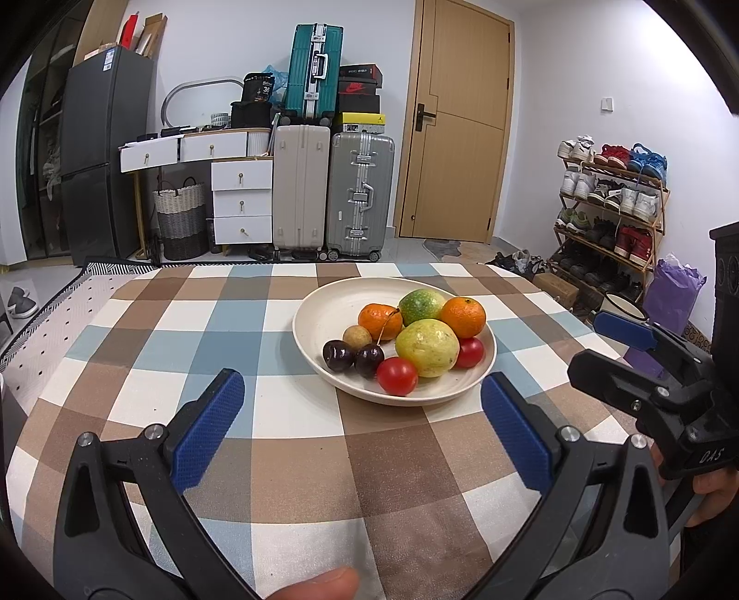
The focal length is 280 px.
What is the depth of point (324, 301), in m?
0.378
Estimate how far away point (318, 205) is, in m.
1.762
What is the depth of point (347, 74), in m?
1.516
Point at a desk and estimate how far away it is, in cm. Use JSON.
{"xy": [276, 461], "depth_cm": 18.9}
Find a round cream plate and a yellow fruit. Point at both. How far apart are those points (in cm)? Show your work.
Round cream plate: at (319, 318), depth ~ 36.0 cm
Yellow fruit: at (427, 347), depth ~ 26.2 cm
Difference in the image plane ~ 11.8 cm
Depth difference = 36.0 - 26.2 = 9.8 cm
Distance = sqrt(difference in the image plane**2 + depth difference**2) = sqrt(11.8**2 + 9.8**2) = 15.3 cm
